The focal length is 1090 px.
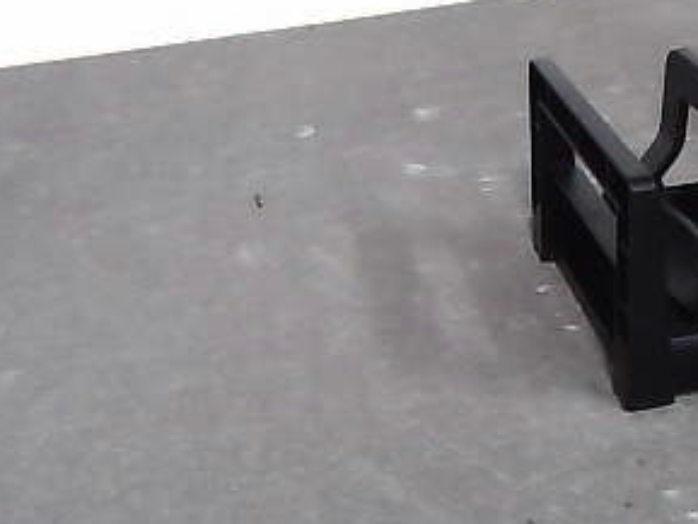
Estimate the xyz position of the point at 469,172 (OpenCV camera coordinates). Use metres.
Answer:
(0.057, -0.042, 0.524)

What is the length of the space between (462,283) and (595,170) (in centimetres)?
10.1

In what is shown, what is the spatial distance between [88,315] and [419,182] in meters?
0.169

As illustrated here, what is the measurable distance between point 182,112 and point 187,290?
21.5 cm

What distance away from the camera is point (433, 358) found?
1.274ft

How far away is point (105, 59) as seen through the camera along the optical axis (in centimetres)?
75.6

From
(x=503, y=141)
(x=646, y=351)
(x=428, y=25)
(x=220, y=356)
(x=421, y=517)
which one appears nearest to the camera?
(x=421, y=517)

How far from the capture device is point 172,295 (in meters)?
0.452

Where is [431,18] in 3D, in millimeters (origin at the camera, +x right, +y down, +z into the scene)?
(55, -162, 746)

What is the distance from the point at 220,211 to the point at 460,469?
0.228 meters

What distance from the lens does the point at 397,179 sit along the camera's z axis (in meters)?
0.529

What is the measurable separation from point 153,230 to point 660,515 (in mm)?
286

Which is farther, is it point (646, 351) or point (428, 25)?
point (428, 25)

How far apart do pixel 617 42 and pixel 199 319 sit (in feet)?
1.138

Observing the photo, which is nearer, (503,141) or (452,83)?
(503,141)

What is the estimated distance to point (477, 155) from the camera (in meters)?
0.540

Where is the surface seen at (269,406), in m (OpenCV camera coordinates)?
(-0.027, 0.050, 0.373)

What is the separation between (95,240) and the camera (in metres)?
0.509

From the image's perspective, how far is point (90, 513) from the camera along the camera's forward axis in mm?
335

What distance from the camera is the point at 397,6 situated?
0.773 metres

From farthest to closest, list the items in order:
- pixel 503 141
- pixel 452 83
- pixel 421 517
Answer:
1. pixel 452 83
2. pixel 503 141
3. pixel 421 517

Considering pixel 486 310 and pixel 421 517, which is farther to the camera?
pixel 486 310

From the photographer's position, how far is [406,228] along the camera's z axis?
0.480 m
